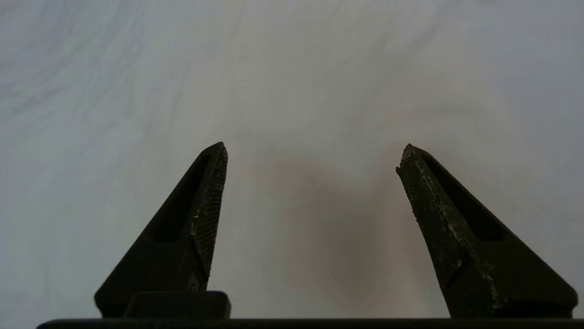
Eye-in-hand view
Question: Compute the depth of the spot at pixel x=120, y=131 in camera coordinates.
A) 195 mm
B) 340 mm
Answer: A) 195 mm

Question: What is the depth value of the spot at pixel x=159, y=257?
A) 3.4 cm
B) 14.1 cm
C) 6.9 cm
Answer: C) 6.9 cm

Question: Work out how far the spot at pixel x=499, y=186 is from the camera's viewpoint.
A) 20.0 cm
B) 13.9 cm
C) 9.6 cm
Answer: B) 13.9 cm

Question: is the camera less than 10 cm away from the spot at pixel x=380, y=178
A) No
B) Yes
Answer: A) No

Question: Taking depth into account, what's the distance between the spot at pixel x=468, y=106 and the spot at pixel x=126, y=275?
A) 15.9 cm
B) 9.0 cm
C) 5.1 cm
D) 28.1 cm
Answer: A) 15.9 cm

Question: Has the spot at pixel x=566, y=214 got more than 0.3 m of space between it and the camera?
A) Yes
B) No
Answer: B) No

